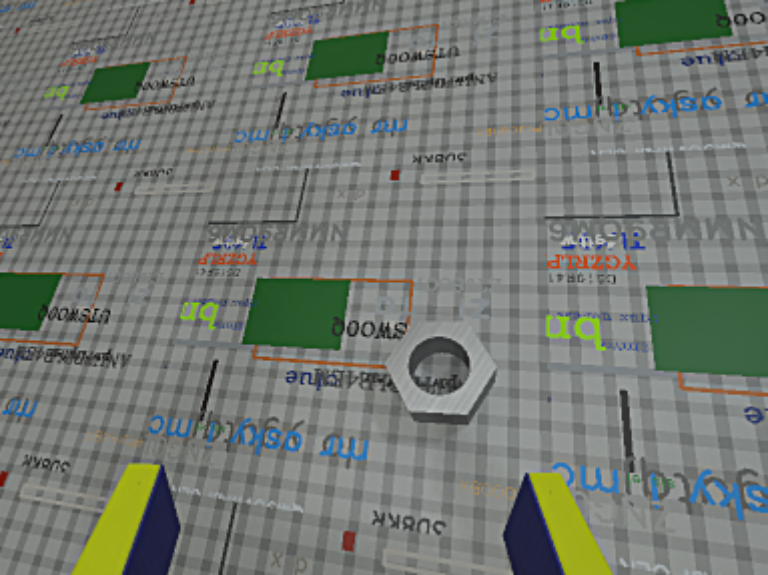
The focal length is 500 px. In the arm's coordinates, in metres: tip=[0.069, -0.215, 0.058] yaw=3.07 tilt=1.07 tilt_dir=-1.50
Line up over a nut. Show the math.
Nut: pixel (436, 343)
Where the gripper would land, going straight down: (390, 516)
Offset right in the picture ≈ 0.019 m
Offset up in the picture ≈ 0.056 m
Picture right, in the arm's axes = (cos(yaw), sin(yaw)) = (cos(3.07), sin(3.07)) = (-0.997, 0.072)
Picture up, in the arm's axes = (-sin(yaw), cos(yaw)) = (-0.072, -0.997)
Move = offset right × picture right + offset up × picture up = 0.019 × (-0.997, 0.072) + 0.056 × (-0.072, -0.997) = (-0.023, -0.054) m
New position = tip + move = (0.069, -0.215) + (-0.023, -0.054) = (0.046, -0.269) m
Length of the move = √((-0.023)² + (-0.054)²) = 0.059 m
Lined up already (within 0.02 m)? 0.059 ≥ 0.02, so no
